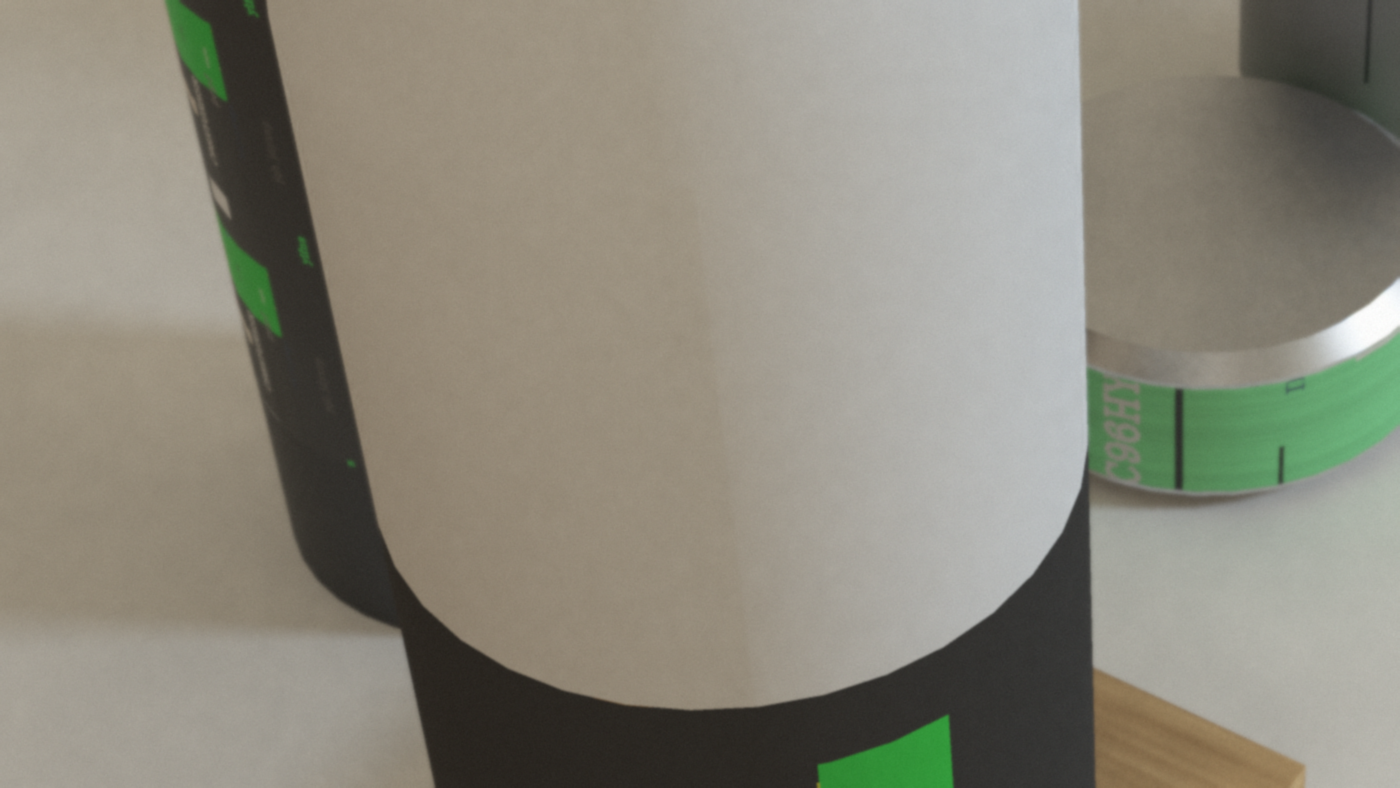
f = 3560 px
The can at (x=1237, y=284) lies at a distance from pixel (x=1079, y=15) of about 132 mm.
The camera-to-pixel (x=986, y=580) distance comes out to 409 mm.
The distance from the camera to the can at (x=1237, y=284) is 629 mm.
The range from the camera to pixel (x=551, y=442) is 382 mm.
